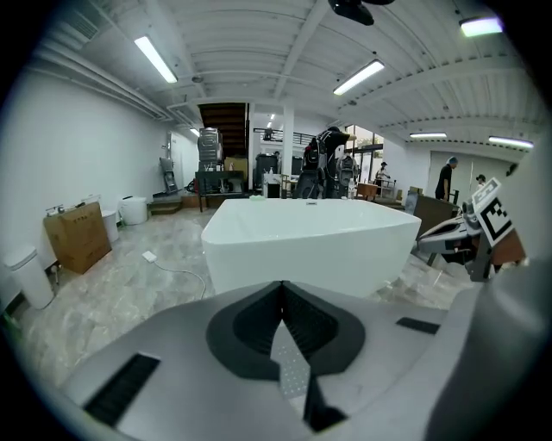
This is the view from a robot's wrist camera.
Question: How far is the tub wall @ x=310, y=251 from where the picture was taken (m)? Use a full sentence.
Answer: Looking through the camera, the tub wall @ x=310, y=251 is about 0.467 m away.

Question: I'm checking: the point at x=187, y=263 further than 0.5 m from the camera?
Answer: yes

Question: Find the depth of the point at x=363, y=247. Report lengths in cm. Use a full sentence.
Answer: The point at x=363, y=247 is at a depth of 54.8 cm.

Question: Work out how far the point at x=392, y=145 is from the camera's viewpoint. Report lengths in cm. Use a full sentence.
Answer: The camera sees the point at x=392, y=145 at a depth of 421.2 cm.

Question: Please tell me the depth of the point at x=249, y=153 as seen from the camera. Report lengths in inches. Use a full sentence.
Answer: The point at x=249, y=153 lies at roughly 118.9 in from the camera.

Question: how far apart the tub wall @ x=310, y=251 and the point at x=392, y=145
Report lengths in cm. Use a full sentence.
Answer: The distance of the tub wall @ x=310, y=251 from the point at x=392, y=145 is about 702.9 cm.

